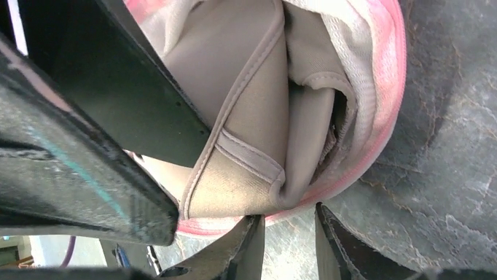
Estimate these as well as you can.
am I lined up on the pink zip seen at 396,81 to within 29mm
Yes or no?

no

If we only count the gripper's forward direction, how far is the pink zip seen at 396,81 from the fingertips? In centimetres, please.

1.6cm along the approach axis.

